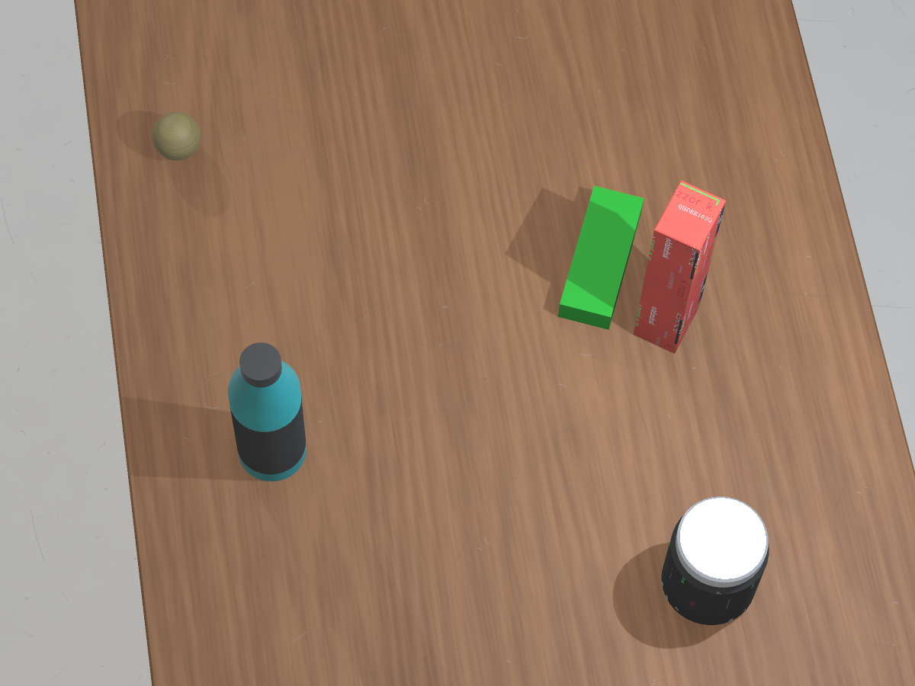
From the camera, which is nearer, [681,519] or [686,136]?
[681,519]

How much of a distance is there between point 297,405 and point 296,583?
0.150 m

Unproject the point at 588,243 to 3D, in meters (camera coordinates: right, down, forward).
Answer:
(0.106, -0.080, 1.940)

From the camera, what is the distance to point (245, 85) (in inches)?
79.68

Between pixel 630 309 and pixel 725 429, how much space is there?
127 mm

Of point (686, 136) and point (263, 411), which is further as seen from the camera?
point (686, 136)

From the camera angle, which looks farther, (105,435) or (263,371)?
(105,435)

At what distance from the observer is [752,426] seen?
6.236 feet

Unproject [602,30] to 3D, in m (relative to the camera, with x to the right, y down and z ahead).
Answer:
(0.124, -0.267, 2.053)

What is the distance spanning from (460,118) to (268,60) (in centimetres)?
17.2

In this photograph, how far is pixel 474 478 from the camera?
1.878 meters

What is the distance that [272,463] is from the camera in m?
1.840

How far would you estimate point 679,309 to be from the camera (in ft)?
6.092

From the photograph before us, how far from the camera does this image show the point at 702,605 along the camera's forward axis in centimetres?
178.8

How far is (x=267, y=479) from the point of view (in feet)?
6.137

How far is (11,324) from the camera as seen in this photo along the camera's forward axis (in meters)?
2.667

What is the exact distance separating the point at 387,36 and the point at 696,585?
1.883ft

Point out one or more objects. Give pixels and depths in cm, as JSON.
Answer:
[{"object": "block", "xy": [601, 258], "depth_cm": 193.5}, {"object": "ball", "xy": [176, 136], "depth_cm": 195.9}]
